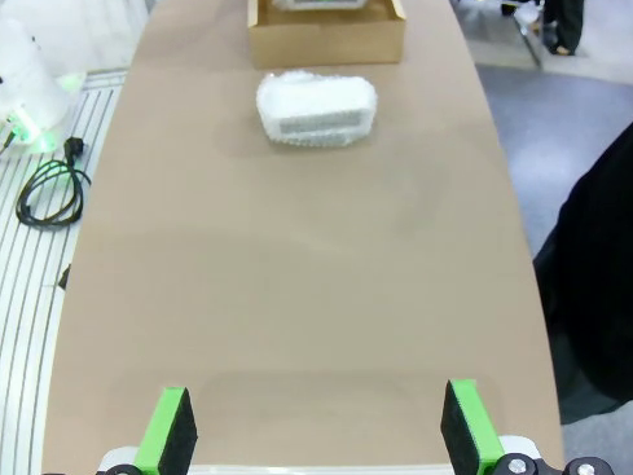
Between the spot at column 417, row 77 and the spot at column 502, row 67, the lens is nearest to the spot at column 417, row 77.
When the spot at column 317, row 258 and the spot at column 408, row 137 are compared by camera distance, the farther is the spot at column 408, row 137.
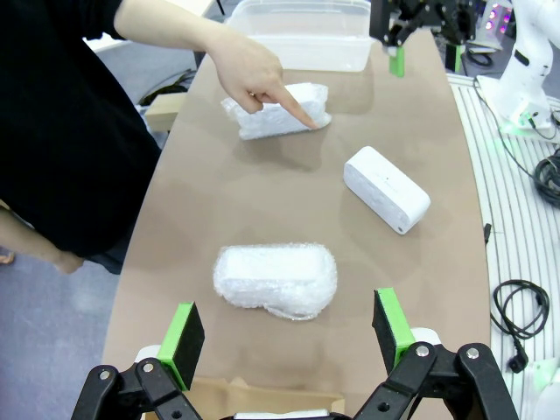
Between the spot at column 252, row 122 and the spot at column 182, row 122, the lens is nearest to the spot at column 252, row 122.
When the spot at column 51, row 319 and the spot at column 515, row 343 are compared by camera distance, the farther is the spot at column 51, row 319.
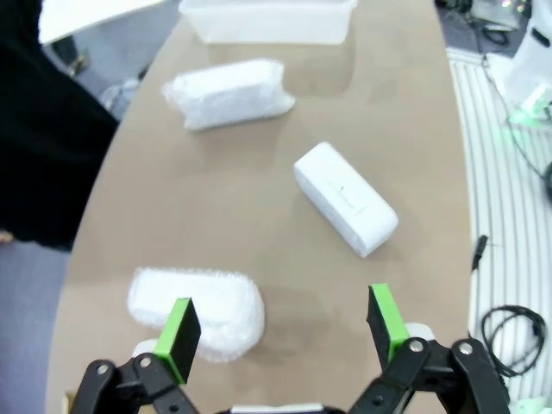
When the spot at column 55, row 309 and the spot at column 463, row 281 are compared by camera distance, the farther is the spot at column 55, row 309.
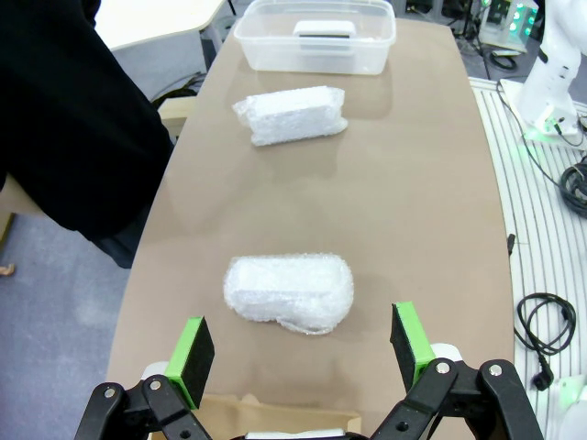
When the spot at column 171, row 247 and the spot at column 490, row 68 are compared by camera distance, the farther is the spot at column 490, row 68.
